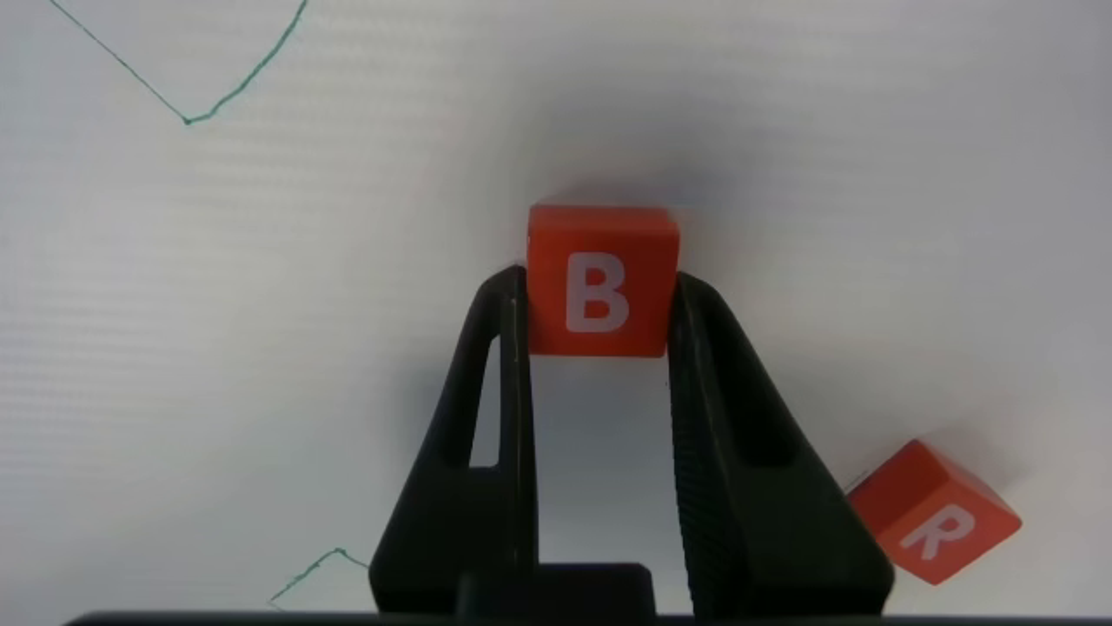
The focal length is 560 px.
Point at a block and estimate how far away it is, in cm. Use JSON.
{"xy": [603, 249], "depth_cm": 10.9}
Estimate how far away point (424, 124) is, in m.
0.115
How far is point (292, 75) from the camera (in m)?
0.111
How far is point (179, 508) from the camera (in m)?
0.161
